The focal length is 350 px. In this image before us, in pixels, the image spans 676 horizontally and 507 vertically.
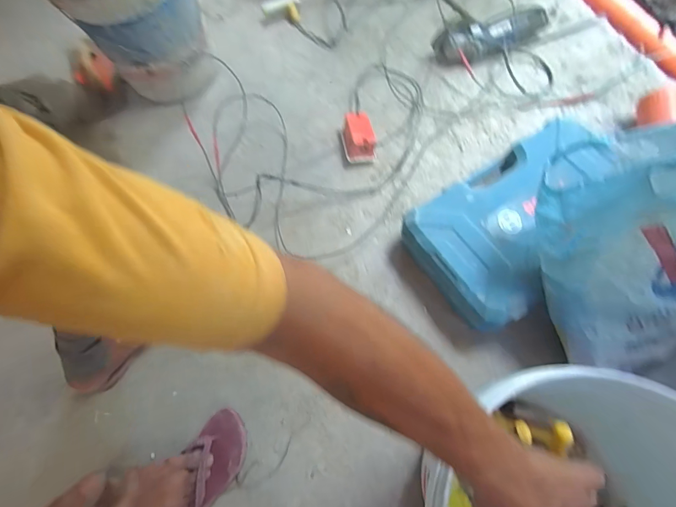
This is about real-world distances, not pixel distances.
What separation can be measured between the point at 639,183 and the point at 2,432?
1.156 meters

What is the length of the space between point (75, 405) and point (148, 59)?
791mm

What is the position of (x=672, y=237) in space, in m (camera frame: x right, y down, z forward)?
(0.422, -0.020, 0.452)

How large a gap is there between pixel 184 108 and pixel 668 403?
3.652 feet

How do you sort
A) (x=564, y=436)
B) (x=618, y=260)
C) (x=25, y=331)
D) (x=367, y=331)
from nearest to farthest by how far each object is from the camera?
(x=367, y=331), (x=564, y=436), (x=618, y=260), (x=25, y=331)

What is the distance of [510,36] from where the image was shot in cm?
89.4

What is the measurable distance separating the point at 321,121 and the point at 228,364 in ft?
2.079

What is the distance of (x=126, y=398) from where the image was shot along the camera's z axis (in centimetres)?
70.3

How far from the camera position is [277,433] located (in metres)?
0.645

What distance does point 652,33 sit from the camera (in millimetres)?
1016

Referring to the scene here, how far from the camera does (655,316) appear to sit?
512 millimetres

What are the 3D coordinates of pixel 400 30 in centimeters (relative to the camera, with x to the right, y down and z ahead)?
(17.9, -64.2, 103.1)

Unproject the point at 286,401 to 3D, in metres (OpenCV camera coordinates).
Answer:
(-0.099, 0.284, 0.677)

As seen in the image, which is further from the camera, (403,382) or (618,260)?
(618,260)

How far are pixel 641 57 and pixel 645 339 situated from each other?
0.714 meters

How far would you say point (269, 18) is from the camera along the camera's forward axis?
42.32 inches

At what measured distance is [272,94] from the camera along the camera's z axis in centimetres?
103.3

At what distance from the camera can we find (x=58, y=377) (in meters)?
0.764

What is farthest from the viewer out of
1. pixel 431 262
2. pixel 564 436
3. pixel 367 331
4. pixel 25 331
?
pixel 25 331

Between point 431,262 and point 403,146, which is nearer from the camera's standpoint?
point 431,262

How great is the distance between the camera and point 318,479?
625mm

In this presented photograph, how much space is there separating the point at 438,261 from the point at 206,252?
545 millimetres

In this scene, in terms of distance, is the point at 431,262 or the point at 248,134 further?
the point at 248,134
